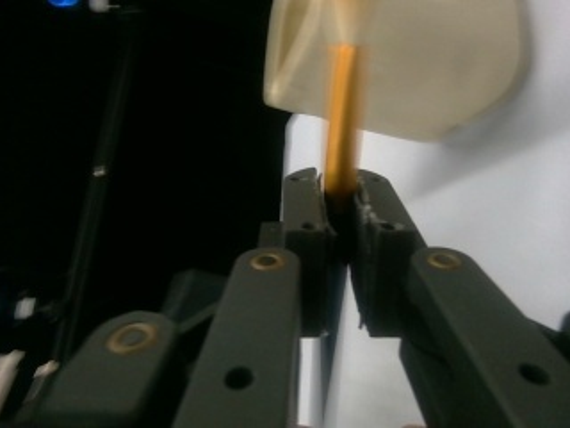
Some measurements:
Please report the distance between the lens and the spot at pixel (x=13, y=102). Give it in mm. 1084 millimeters
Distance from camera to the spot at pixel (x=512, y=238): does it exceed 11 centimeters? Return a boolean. true
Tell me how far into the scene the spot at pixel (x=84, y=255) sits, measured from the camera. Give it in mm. 1082 millimeters
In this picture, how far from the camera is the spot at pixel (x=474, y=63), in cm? 16.6 centimeters
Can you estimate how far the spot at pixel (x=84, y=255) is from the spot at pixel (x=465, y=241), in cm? 109.4 centimeters
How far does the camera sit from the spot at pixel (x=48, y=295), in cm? 105.6 centimeters
